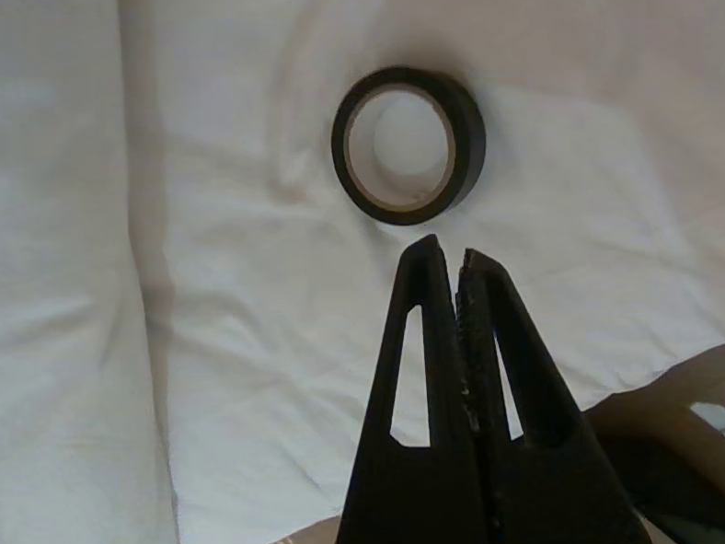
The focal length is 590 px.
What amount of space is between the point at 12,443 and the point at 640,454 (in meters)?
0.647

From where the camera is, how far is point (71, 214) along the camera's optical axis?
0.794ft

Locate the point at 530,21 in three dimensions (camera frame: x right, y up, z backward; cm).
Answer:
(5.7, 8.5, -19.9)

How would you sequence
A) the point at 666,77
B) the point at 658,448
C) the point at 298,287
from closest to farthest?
1. the point at 666,77
2. the point at 298,287
3. the point at 658,448

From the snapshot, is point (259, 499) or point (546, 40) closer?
point (546, 40)

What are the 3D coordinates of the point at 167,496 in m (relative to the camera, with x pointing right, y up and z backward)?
(-0.112, -0.131, -0.348)

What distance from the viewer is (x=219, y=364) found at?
0.309 metres

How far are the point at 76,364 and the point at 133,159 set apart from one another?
97 mm

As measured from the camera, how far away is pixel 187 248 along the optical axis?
295 millimetres

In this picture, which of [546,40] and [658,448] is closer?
[546,40]

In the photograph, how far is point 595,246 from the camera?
0.210m

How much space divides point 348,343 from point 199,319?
8.3 centimetres

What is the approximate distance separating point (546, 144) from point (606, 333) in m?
0.077

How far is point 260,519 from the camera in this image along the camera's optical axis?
34.7 cm

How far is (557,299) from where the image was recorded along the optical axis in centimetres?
22.4

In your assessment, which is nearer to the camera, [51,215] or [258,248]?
[51,215]

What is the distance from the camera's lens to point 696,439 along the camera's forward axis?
690 mm

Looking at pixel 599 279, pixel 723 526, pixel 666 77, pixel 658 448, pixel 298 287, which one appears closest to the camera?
pixel 666 77

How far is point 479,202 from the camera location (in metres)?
0.225

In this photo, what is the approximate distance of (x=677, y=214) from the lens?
7.66 inches

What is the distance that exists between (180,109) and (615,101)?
182mm

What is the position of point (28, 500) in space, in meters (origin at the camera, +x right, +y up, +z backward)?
(-0.162, -0.111, -0.296)

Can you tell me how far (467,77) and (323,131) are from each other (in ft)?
0.210
